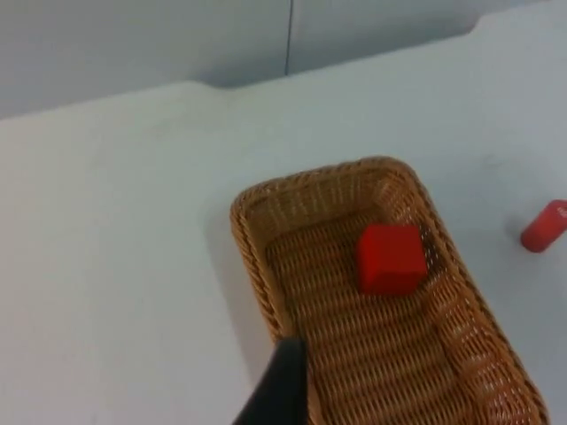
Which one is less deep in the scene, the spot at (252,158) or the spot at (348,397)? The spot at (348,397) is the nearer one.
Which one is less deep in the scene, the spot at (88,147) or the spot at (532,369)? The spot at (532,369) is the nearer one.
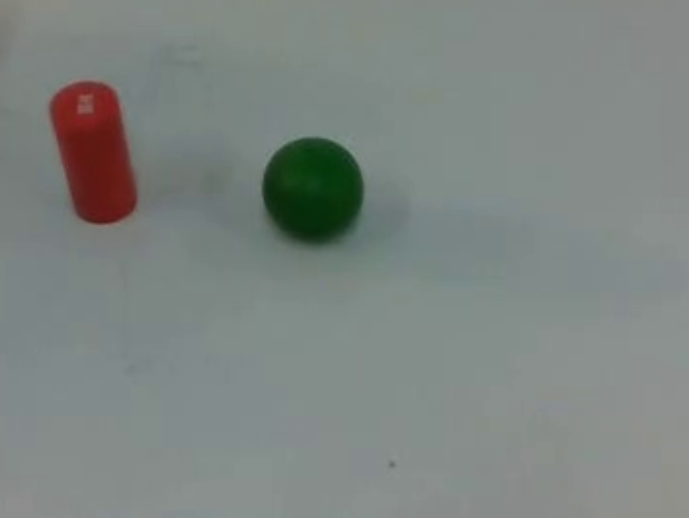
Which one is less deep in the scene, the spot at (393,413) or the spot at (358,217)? The spot at (393,413) is the nearer one.
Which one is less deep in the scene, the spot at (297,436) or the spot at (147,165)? The spot at (297,436) is the nearer one.
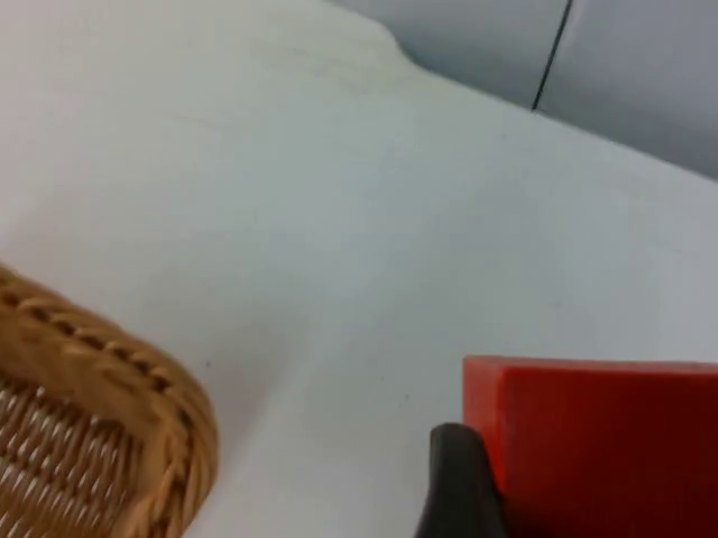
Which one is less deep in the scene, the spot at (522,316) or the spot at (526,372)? The spot at (526,372) is the nearer one.
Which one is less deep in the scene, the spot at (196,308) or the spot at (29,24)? The spot at (196,308) is the nearer one.
